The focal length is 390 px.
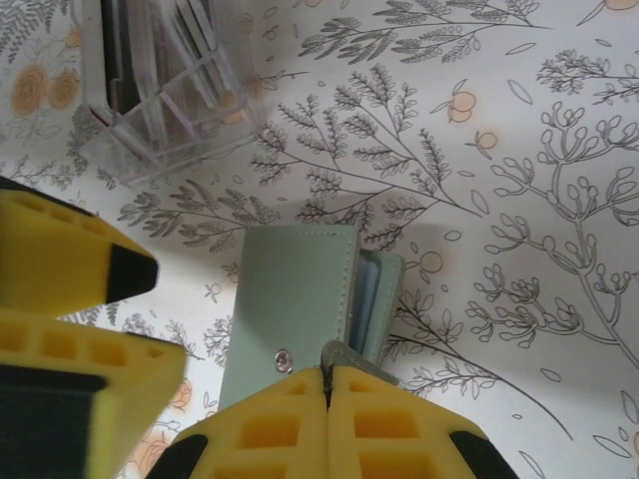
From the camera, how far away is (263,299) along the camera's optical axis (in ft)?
0.52

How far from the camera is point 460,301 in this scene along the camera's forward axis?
6.12 inches

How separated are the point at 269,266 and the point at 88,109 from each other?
109 mm

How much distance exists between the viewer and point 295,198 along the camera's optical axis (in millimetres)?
190

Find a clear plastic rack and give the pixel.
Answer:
[160, 90]

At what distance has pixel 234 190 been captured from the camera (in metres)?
0.20

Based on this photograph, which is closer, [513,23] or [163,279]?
[513,23]

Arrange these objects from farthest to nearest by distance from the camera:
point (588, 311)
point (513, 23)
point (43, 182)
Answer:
1. point (43, 182)
2. point (513, 23)
3. point (588, 311)

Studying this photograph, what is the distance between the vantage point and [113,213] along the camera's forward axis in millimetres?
236

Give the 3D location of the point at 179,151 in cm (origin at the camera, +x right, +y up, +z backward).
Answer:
(-8.0, 4.9, -21.6)

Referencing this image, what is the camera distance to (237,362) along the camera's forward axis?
0.16 m

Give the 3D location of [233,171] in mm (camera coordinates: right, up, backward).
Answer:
(-47, 36, -206)

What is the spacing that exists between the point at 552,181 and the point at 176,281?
0.18 metres

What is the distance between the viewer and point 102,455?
0.304 feet

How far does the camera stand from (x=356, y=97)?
0.604 feet

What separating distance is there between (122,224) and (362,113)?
156 mm

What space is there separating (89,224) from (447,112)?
15.8cm

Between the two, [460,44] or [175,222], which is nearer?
[460,44]
